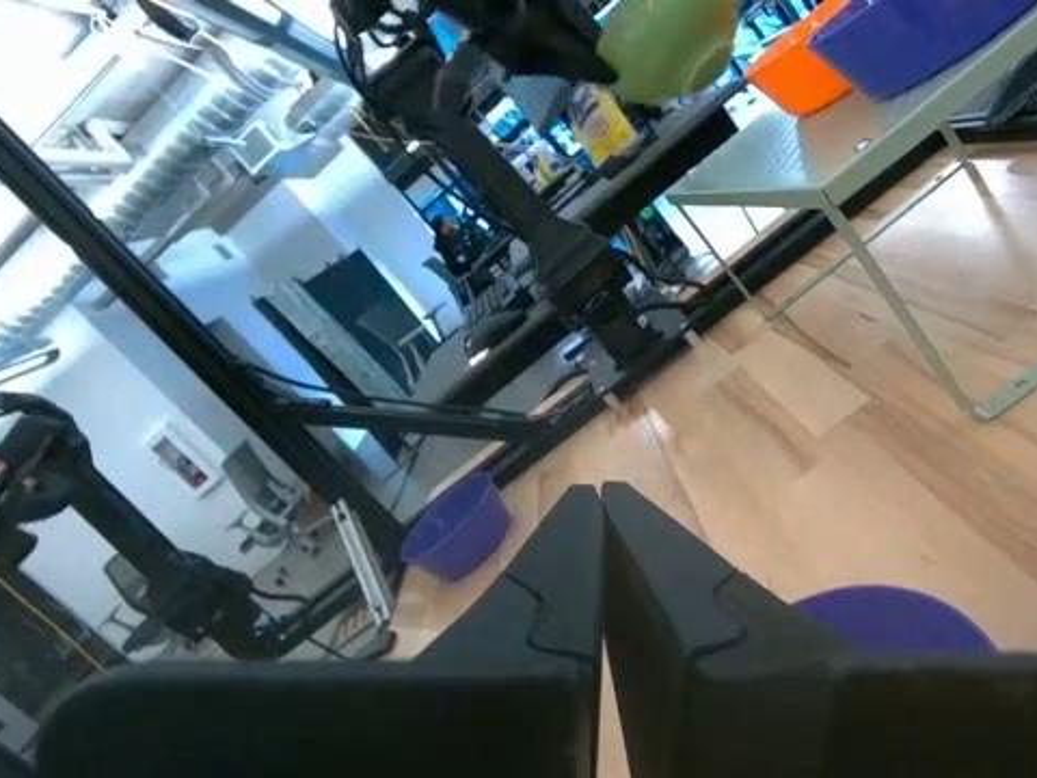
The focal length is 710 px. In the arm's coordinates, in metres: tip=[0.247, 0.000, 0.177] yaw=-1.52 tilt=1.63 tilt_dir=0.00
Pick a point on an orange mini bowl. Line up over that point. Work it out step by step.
Orange mini bowl: pixel (791, 74)
Going straight down, the gripper lands: below the image
Error right in the image ≈ 0.201 m
Error up in the image ≈ 0.397 m
Image right, in the arm's axes = (cos(yaw), sin(yaw)) = (cos(-1.52), sin(-1.52)) = (0.051, -0.999)
Image up, in the arm's axes = (-sin(yaw), cos(yaw)) = (0.999, 0.051)
Move = error right × image right + error up × image up = 0.201 × (0.051, -0.999) + 0.397 × (0.999, 0.051) = (0.407, -0.181) m
New position = tip + move = (0.247, 0.000) + (0.407, -0.181) = (0.654, -0.181) m
Distance to move = √(0.407² + (-0.181)²) = 0.445 m
Already lined up (within 0.02 m)? 0.445 ≥ 0.02, so no
